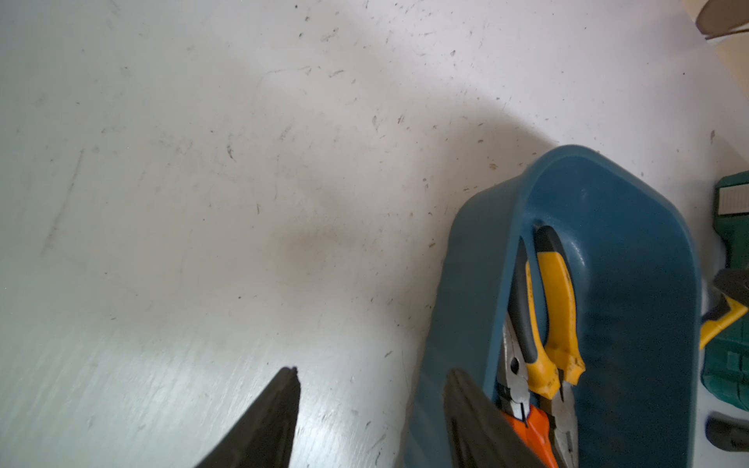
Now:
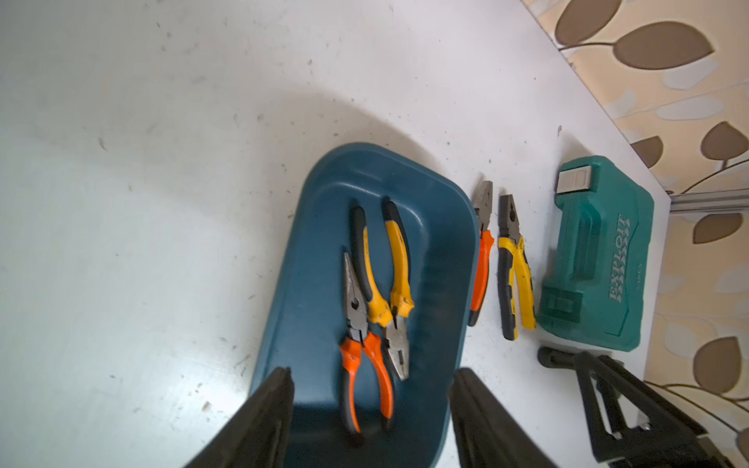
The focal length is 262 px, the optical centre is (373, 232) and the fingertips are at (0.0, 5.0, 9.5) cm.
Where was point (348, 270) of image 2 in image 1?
[506, 320]
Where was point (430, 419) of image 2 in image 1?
out of view
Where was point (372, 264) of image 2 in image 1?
[536, 312]
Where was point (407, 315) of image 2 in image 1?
[576, 382]
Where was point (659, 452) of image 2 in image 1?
out of view
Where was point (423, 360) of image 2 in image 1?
[594, 444]
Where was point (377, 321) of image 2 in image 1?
[543, 392]
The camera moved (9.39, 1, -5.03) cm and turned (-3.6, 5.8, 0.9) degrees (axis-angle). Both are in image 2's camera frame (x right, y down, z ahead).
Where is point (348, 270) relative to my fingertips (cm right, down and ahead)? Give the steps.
Match in image 1: (506, 320)
Lens distortion: small
Corrected for the turn = (506, 320) rotated by (3.6, -5.8, -0.9) degrees = (473, 297)
Shift in x = 473 - 348 = 125 px
Pixels from centre = 473 - 373 = 100 px
Depth = (focal length · move right - pixels from centre · move ahead) / shift = (262 · 9.39 - 100 · (-5.03)) / 125 = (2460.18 - (-503)) / 125 = 2963.18 / 125 = 23.7 cm
Right of the camera ≈ -2.2 cm
Down from the camera ≈ 3.2 cm
Offset = (right, down, depth) - fingertips = (-2.2, 3.2, 23.7) - (0.0, 5.0, 9.5) = (-2.2, -1.8, 14.2) cm
Would closing now pinch that exact spot? no
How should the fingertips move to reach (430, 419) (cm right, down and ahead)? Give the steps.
Match in image 1: out of view, so can't triangulate
Estimated depth ≈ 23.1 cm
Right of the camera ≈ 5.0 cm
Down from the camera ≈ 15.5 cm
Offset = (right, down, depth) - fingertips = (5.0, 15.5, 23.1) - (0.0, 5.0, 9.5) = (5.0, 10.5, 13.6) cm
Would closing now pinch that exact spot? no
